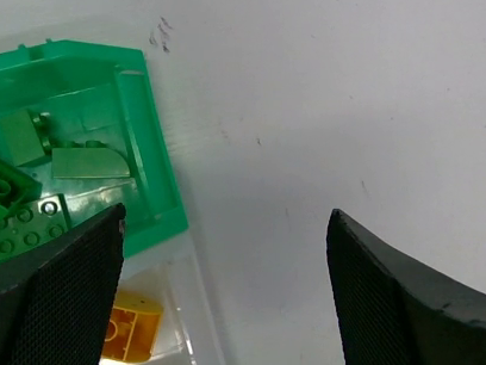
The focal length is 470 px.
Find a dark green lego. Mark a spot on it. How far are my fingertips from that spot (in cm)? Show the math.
Where the fingertips would meet: pixel (224, 216), depth ≈ 14.9 cm
Dark green lego: pixel (23, 128), depth ≈ 28.3 cm
Ahead = object depth - fingertip depth = 28.3 - 14.9 = 13.4 cm
Right of the fingertips ≈ -12.8 cm
Down from the fingertips ≈ -3.7 cm
Distance = sqrt(ahead^2 + right^2 + down^2) = sqrt(13.4^2 + (-12.8)^2 + (-3.7)^2) = 18.9 cm
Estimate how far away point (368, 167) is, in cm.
35.9
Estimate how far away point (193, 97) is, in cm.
33.6
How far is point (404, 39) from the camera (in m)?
0.37
